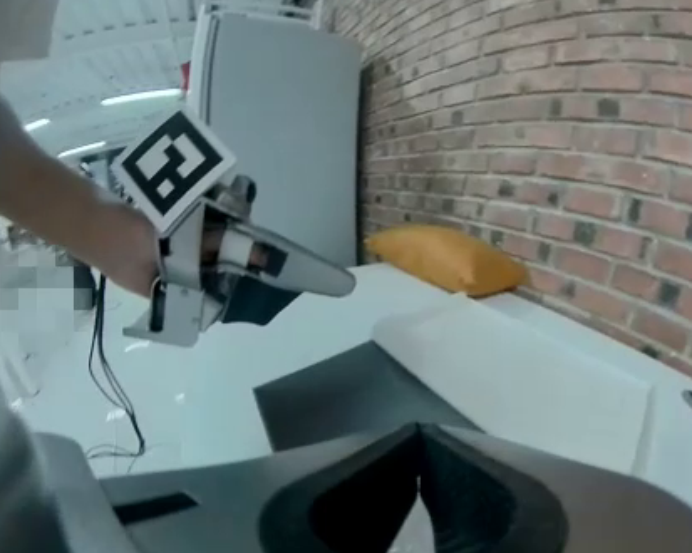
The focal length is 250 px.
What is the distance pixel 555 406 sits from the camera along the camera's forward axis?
13.3cm

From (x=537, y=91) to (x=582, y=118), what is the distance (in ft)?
0.385

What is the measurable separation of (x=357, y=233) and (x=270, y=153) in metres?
0.503

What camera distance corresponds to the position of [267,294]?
234mm

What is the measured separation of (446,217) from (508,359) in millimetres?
530

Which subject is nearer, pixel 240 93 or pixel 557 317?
pixel 557 317

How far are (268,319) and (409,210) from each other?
2.186ft

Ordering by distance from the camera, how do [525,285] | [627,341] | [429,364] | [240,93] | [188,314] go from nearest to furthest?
1. [188,314]
2. [429,364]
3. [627,341]
4. [525,285]
5. [240,93]

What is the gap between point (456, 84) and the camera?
1.752 feet

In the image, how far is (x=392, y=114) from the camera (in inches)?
31.11

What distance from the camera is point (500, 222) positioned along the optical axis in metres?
0.494

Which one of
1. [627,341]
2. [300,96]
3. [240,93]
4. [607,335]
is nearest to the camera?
[627,341]

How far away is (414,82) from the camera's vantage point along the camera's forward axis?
2.194 ft

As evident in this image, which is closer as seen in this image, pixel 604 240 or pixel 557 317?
pixel 604 240

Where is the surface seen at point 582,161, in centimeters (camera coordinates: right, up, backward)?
(40.1, 22.5, -30.5)

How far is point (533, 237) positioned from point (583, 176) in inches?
6.24

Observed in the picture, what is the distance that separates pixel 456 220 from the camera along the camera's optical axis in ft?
2.029

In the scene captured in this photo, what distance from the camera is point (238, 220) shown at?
0.587 ft

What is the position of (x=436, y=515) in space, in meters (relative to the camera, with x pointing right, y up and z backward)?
(0.031, -0.100, -0.074)

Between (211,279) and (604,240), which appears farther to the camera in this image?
(604,240)

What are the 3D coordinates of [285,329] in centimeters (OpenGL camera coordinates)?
(-10.1, -8.5, -42.1)

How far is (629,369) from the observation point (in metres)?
0.205

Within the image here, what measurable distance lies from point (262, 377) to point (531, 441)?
30.3 cm
